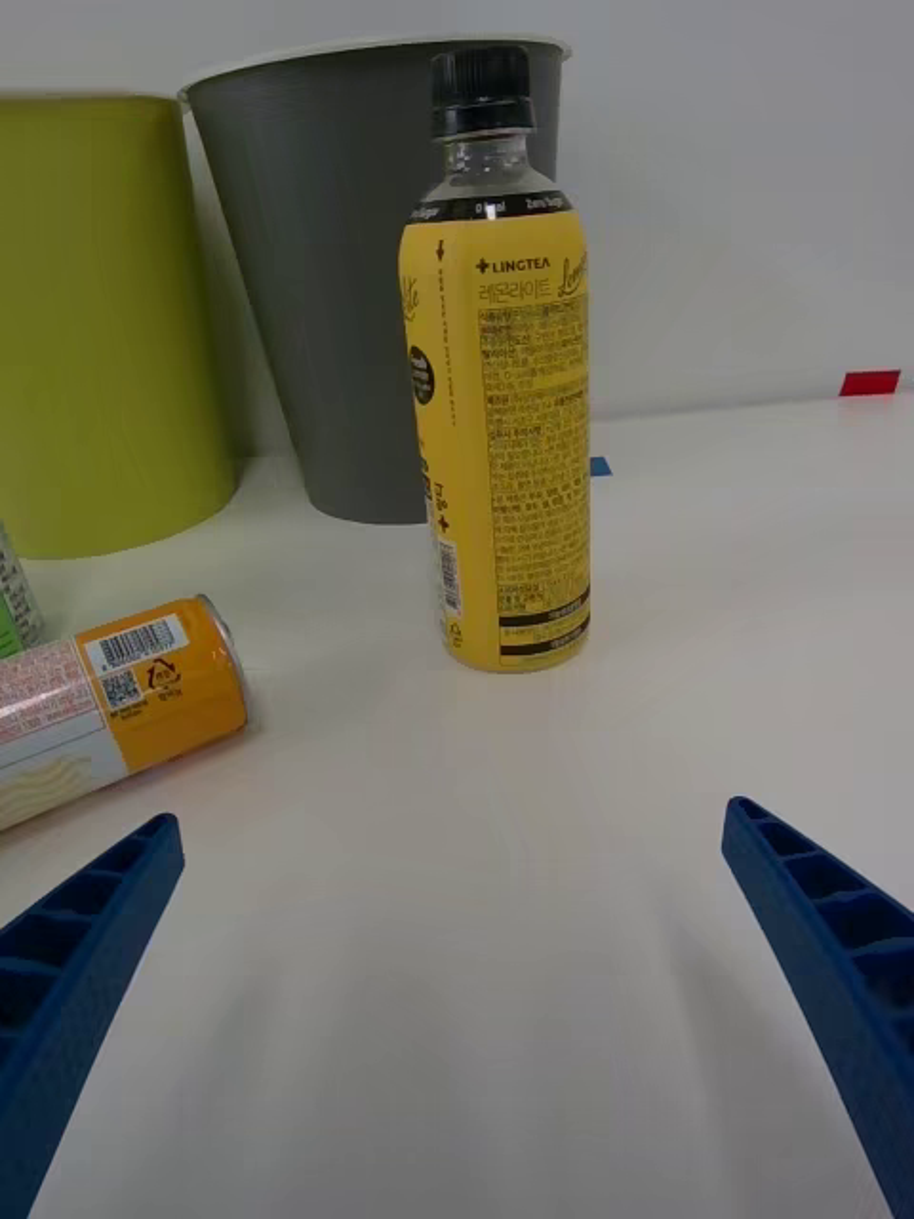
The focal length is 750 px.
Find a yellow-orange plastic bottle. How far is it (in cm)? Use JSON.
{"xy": [501, 362], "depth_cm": 23.4}
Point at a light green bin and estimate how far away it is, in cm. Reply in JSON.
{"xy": [105, 322], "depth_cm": 38.8}
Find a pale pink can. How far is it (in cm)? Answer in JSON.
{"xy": [117, 703], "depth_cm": 23.8}
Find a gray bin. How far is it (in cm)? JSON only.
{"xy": [343, 265], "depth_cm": 36.0}
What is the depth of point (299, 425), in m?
0.439
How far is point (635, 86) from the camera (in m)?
0.474
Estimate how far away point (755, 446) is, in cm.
50.3
